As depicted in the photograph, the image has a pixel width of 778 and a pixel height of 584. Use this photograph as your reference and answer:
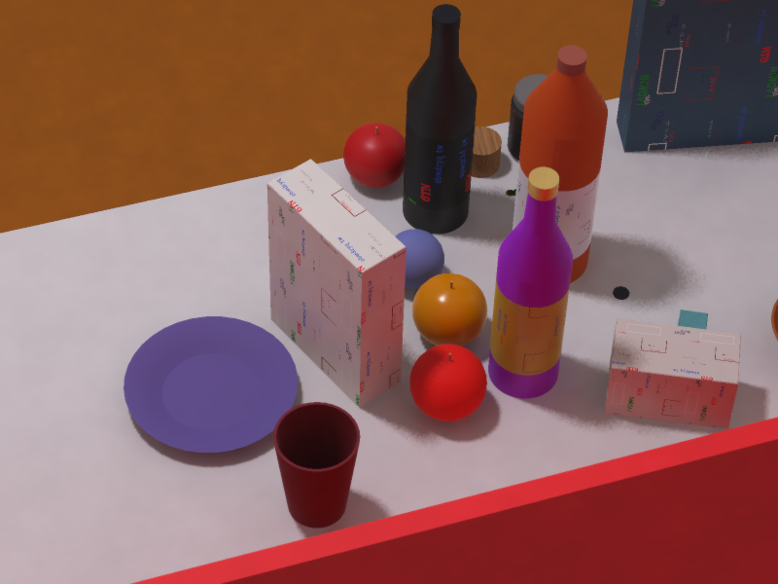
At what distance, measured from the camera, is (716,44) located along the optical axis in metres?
2.50

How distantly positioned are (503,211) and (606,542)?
2.696ft

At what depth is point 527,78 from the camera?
2560 mm

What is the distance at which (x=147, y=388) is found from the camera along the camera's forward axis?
235.7 cm

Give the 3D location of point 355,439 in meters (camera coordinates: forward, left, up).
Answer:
(2.203, 0.033, -0.146)

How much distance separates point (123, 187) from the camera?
145.53 inches

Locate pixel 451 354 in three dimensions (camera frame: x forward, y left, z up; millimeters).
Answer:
(2314, -65, -65)

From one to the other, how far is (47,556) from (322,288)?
15.30 inches

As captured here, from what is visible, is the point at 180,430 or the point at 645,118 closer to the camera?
the point at 180,430

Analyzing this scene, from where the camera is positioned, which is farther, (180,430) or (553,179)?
(180,430)

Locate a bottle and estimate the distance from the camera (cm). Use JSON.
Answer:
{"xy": [440, 132], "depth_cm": 240.2}

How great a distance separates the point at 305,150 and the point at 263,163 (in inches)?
3.07

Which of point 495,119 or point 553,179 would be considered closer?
point 553,179

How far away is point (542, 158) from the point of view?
2.33 meters

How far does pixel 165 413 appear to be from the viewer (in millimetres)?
2343

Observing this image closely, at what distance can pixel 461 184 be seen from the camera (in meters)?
2.48

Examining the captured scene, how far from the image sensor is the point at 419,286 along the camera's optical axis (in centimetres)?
244.5

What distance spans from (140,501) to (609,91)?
181.1 centimetres

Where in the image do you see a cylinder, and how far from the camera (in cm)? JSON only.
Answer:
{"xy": [485, 152], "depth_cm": 255.9}
